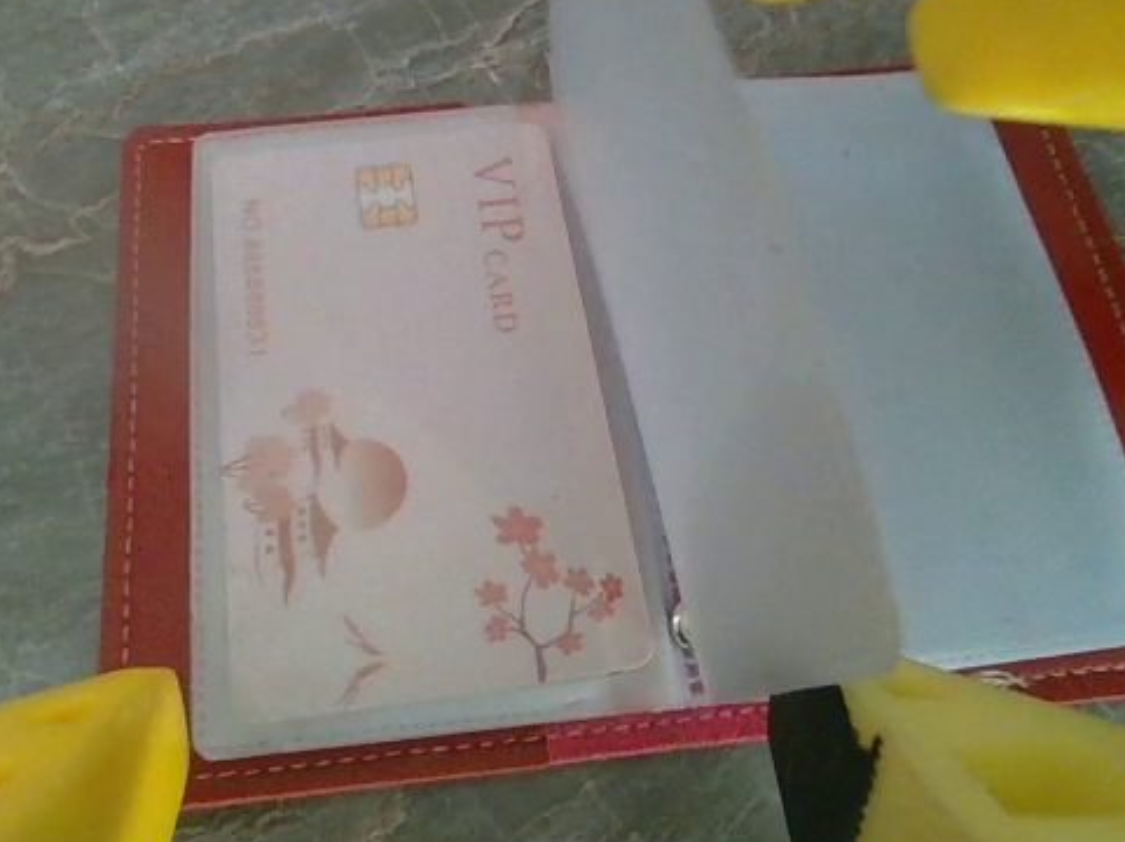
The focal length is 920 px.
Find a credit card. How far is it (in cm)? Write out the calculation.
Location: (405, 489)
Opposite edges: (214, 431), (598, 388)
Span in pixels = √((598 - 214)² + (431 - 388)²) = 386 px
True span ≈ 5.5 cm
Distance = focal length × true span / span in pixels = 920 × 5.5 / 386 = 13.1 cm
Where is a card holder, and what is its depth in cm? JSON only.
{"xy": [148, 489], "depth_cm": 13.1}
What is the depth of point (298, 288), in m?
0.139
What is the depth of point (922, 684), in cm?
7.9
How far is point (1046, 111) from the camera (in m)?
0.107
